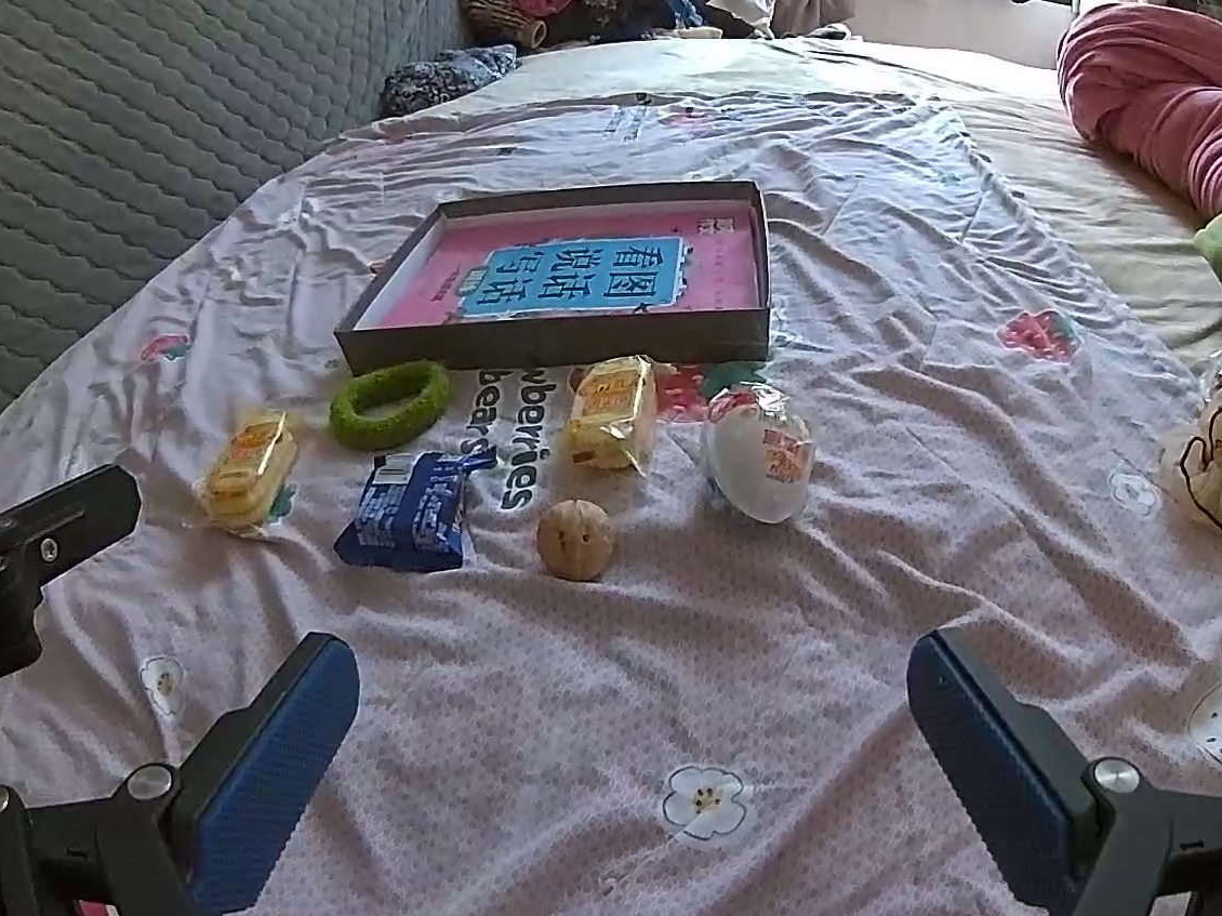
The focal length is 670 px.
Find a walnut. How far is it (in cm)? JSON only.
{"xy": [574, 541], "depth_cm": 27.5}
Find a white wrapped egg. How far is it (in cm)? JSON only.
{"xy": [758, 452], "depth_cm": 27.1}
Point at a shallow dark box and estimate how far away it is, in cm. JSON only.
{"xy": [558, 344], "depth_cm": 42.2}
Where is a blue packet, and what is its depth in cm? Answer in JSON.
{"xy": [412, 512], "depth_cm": 30.2}
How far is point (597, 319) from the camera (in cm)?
40.8
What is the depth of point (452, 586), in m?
0.283
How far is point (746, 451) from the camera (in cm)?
27.2
